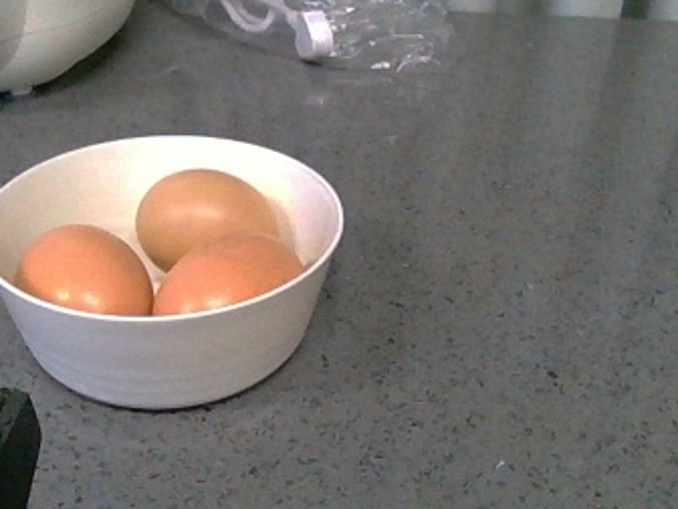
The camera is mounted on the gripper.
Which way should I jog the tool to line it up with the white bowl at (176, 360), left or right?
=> left
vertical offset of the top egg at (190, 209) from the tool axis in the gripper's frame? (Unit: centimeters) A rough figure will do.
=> down by 6 centimetres
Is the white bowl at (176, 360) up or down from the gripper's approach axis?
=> down
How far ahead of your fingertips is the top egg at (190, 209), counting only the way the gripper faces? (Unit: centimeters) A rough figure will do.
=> approximately 17 centimetres
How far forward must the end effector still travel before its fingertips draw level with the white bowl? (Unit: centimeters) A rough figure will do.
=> approximately 10 centimetres
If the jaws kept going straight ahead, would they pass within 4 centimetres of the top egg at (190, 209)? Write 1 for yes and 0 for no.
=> 0
